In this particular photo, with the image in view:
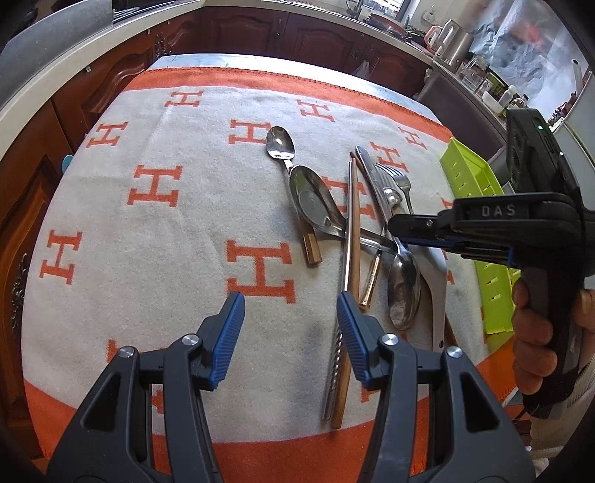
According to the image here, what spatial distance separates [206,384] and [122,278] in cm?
10.9

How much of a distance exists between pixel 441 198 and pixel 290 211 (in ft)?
0.700

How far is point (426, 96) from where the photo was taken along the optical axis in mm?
831

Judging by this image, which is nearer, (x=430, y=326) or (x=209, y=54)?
(x=430, y=326)

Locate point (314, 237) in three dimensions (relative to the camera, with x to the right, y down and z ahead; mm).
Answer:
(17, 4, 168)

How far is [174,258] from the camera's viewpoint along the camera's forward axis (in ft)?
0.466

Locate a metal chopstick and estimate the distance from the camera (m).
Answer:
(349, 230), 0.177 m

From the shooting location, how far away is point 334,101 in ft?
0.989

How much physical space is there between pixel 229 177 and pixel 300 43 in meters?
0.931

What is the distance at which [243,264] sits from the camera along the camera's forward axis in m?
0.153

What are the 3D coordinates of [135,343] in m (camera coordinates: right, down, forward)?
(-0.099, 0.070, 0.107)

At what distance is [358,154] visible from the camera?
0.240 metres

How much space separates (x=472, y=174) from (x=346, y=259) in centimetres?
23.6

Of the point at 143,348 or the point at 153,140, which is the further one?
the point at 153,140

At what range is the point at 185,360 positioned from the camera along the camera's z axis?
0.063 metres

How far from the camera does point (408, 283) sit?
0.163 meters

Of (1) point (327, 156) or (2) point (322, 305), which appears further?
(1) point (327, 156)

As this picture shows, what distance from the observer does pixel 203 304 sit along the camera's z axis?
0.437 feet
